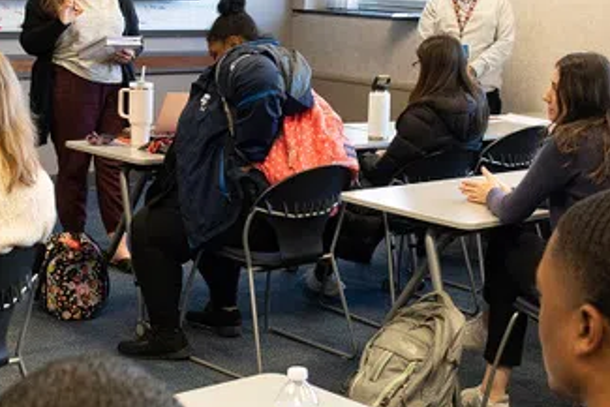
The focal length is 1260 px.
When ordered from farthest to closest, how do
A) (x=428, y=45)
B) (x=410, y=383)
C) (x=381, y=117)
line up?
(x=381, y=117), (x=428, y=45), (x=410, y=383)

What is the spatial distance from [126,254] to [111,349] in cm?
103

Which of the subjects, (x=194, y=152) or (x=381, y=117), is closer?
(x=194, y=152)

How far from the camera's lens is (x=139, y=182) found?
16.2 ft

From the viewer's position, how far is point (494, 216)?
383 cm

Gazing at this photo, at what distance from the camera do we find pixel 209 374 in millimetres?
4325

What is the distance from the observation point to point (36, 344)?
4566 mm

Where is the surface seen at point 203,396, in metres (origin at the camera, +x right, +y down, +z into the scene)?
(-0.16, 0.31, 2.02)

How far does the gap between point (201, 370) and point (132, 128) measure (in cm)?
103

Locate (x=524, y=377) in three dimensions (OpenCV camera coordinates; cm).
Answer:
(77, 61, 445)

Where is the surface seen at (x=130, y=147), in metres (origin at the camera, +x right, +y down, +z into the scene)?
(-0.67, -0.22, 4.82)

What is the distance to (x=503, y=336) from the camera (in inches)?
153

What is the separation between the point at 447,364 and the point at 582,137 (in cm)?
76

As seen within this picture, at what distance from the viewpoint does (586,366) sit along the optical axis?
1360mm

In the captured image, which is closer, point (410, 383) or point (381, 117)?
point (410, 383)

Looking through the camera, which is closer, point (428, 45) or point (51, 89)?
point (428, 45)

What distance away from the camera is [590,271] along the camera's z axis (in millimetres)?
1353

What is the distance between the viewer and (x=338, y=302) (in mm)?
5270

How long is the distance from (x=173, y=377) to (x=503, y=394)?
3.65ft

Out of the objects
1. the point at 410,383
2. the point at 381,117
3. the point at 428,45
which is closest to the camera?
the point at 410,383

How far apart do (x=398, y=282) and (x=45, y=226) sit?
281 centimetres

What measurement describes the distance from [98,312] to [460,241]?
6.42 ft

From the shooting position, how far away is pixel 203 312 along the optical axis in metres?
4.94
